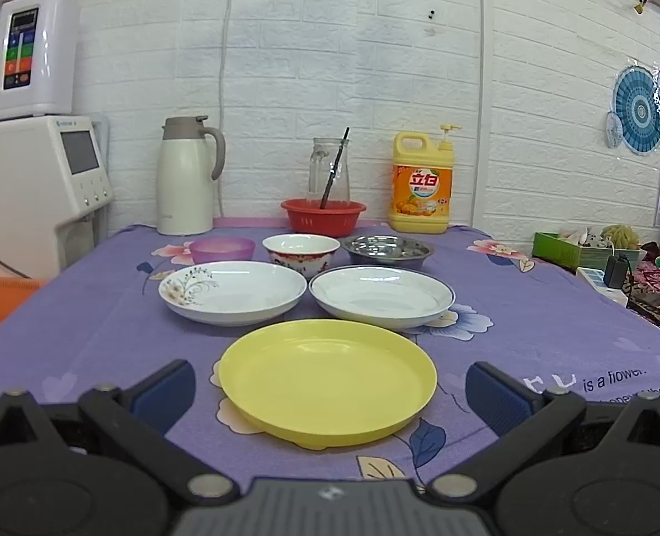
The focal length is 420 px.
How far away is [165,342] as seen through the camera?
399 mm

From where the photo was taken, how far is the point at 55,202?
69.1cm

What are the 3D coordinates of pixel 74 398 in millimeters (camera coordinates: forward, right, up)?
(286, -212, -109)

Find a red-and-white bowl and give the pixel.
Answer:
(301,252)

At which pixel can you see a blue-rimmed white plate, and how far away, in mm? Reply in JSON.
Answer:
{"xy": [381, 294], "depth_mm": 537}

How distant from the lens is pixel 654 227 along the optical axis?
3.963 ft

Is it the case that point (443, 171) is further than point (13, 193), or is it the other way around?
point (443, 171)

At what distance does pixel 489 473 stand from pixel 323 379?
0.30 m

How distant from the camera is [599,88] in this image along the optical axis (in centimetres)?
102.5

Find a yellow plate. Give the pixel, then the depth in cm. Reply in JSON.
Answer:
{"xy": [328, 378], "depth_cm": 35.3}

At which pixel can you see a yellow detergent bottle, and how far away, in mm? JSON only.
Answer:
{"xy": [420, 188], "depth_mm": 926}

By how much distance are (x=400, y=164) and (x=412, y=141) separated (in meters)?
0.08

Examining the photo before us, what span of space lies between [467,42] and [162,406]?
3.689 ft

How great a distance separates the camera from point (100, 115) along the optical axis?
866mm

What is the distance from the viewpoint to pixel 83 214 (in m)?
0.74

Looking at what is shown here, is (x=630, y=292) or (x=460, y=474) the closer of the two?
(x=460, y=474)

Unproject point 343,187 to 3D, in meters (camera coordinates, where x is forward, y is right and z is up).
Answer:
(0.883, 0.028, 0.172)

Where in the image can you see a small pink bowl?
(222,250)

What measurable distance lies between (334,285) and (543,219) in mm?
876

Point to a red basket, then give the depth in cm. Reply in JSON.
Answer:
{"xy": [322, 216], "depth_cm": 83.3}

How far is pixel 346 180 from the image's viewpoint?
879 millimetres

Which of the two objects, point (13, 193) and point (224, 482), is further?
point (13, 193)

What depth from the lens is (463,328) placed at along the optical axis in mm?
459
